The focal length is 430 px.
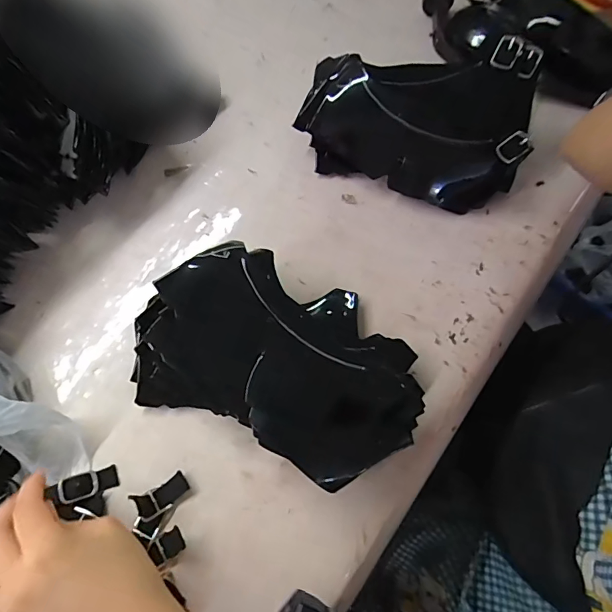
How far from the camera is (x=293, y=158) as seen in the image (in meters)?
0.42

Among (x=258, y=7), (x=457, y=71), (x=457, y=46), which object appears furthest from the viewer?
(x=258, y=7)

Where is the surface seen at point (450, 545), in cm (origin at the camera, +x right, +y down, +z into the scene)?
(13.3, 22.0, 41.0)

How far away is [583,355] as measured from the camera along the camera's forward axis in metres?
0.42

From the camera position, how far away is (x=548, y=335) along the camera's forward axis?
0.46 meters

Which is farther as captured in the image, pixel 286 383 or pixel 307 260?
pixel 307 260

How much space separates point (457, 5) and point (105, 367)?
20.72 inches

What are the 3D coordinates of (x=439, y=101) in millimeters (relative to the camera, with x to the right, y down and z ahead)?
(117, -180, 367)

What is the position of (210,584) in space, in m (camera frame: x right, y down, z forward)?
(-0.066, 0.192, 0.307)

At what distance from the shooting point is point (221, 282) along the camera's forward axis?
31.7 centimetres

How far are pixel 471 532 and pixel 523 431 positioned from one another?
107 mm

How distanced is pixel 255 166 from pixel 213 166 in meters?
0.04

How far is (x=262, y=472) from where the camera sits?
0.33 meters

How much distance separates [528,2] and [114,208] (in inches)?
19.76

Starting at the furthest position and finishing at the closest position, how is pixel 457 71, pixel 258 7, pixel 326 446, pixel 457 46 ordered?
pixel 258 7
pixel 457 46
pixel 457 71
pixel 326 446

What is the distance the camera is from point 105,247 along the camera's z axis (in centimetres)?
40.0

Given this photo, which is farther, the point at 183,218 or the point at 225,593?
the point at 183,218

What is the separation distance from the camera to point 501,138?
35.3cm

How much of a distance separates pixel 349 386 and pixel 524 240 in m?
0.22

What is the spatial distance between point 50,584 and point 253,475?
140mm

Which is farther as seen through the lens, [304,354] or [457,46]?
[457,46]

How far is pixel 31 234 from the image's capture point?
402mm

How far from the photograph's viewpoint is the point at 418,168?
0.41 metres
